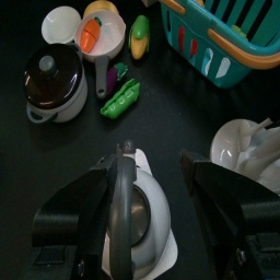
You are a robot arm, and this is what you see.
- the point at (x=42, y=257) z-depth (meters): 0.07
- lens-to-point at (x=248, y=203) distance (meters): 0.07
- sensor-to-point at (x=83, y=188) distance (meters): 0.09
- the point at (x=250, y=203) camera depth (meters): 0.07
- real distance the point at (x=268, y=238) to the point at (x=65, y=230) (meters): 0.08
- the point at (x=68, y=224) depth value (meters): 0.07
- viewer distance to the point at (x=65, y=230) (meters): 0.07
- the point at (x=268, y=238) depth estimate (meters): 0.07
